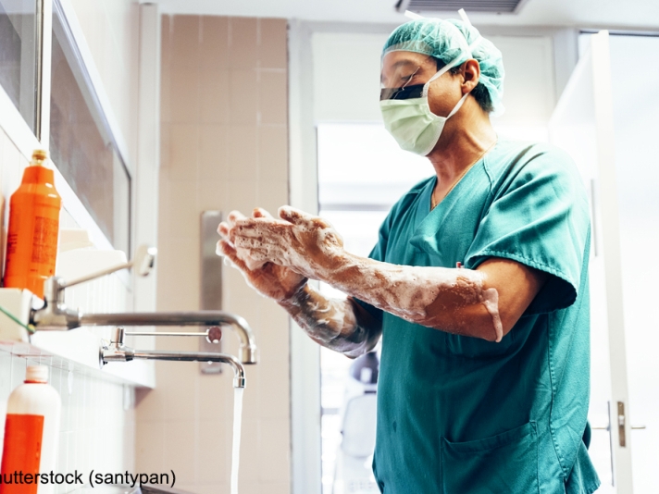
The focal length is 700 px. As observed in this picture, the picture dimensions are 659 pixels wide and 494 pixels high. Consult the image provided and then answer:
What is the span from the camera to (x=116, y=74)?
2.19 m

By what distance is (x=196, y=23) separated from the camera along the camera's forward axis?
9.12 ft

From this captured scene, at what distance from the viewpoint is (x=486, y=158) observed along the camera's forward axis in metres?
1.37

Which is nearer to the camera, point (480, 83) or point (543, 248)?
point (543, 248)

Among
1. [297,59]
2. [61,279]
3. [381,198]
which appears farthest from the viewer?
[381,198]

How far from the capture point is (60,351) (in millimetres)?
963

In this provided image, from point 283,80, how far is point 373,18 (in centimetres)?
45

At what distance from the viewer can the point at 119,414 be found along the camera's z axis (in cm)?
217

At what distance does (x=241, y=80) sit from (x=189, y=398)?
123 cm

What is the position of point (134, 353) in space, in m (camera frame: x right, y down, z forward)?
(-0.36, 0.20, 1.30)

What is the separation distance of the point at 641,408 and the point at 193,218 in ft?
5.54

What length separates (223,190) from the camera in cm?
268

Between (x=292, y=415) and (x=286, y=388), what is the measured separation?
0.34ft

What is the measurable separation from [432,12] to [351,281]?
75.6 inches

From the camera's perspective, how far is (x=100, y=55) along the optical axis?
74.6 inches

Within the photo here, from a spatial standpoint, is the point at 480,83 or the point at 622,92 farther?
the point at 622,92

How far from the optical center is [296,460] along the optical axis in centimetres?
254

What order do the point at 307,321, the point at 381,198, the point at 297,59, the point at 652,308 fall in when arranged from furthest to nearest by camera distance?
the point at 381,198 > the point at 297,59 > the point at 652,308 > the point at 307,321

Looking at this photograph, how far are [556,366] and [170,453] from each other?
1.70 metres

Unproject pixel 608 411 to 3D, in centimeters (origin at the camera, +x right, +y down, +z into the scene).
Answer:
(89, 52, 223)

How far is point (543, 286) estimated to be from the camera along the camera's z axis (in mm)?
1155

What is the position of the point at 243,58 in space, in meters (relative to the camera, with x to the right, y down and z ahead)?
(-0.34, -0.74, 2.77)

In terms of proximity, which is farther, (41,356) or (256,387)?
(256,387)
